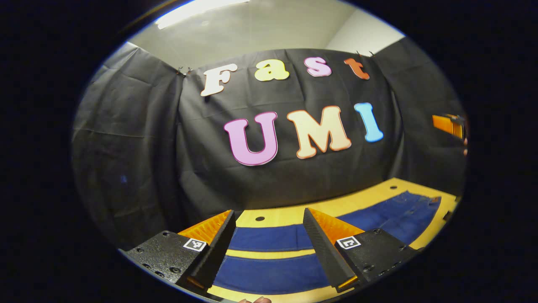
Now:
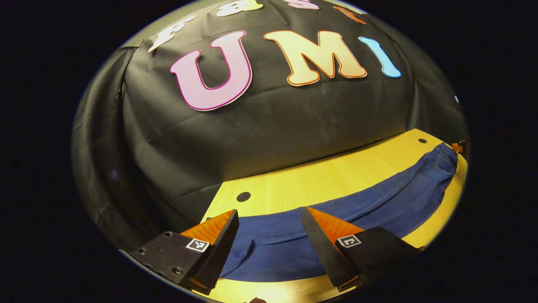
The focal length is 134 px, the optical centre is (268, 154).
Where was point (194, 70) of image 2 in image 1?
[242, 136]
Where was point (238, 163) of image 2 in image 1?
[259, 199]
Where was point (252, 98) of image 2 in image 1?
[275, 163]
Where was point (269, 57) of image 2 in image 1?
[288, 138]
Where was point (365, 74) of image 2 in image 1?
[349, 145]
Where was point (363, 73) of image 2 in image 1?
[348, 144]
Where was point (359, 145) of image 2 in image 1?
[341, 194]
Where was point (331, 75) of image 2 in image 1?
[324, 150]
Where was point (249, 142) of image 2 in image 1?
[269, 188]
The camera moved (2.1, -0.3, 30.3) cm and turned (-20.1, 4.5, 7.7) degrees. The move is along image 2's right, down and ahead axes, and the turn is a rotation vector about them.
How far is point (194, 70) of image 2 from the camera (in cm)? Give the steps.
Match in image 1: (242, 136)
Lens distortion: too large to triangulate
Depth: about 31.4 cm
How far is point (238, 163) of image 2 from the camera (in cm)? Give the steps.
Match in image 1: (259, 199)
Lens distortion: too large to triangulate
Depth: about 49.7 cm
